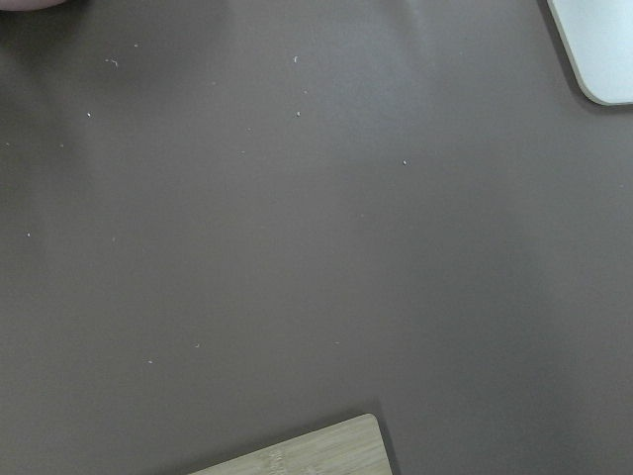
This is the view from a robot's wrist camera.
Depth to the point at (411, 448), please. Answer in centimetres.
38.2 centimetres, roughly.
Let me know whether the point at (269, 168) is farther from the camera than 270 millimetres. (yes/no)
Yes.
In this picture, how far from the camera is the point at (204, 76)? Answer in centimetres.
I'd estimate 42.4 centimetres.
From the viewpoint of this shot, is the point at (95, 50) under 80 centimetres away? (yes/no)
Yes.
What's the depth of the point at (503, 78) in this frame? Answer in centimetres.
51.7 centimetres or so.
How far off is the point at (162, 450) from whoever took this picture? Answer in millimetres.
336 millimetres or so.
